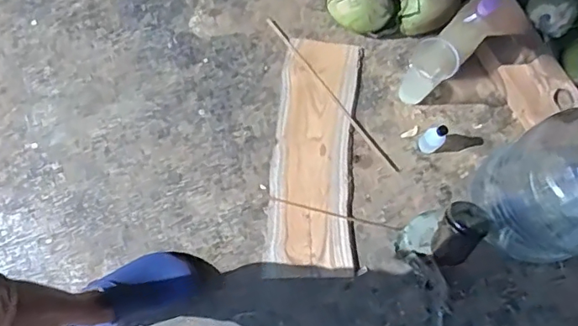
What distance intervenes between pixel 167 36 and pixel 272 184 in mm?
407

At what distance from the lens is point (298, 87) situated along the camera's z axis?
1.113 meters

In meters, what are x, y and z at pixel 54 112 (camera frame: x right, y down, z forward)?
(-0.494, -0.107, 1.074)

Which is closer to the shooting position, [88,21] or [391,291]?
[391,291]

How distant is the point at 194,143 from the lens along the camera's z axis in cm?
107.7

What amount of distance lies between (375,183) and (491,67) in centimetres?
35.5

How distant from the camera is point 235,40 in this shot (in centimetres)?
113.4

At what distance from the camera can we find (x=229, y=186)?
3.488 ft

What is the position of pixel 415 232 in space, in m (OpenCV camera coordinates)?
(0.256, 0.140, 1.035)

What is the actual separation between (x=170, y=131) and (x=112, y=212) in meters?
0.204

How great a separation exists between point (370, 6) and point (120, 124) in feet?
1.899

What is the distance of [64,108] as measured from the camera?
3.540ft

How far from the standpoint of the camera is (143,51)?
1.121 m

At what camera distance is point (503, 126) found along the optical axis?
110.9cm

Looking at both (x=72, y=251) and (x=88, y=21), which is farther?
(x=88, y=21)

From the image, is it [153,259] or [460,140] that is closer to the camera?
[153,259]

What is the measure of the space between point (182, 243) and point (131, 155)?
0.215 m

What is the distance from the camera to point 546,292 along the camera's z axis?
1022 mm

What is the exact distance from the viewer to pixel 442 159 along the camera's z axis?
1.095m

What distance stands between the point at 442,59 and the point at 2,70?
91.4cm

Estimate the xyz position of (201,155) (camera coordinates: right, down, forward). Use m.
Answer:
(-0.184, -0.015, 1.071)
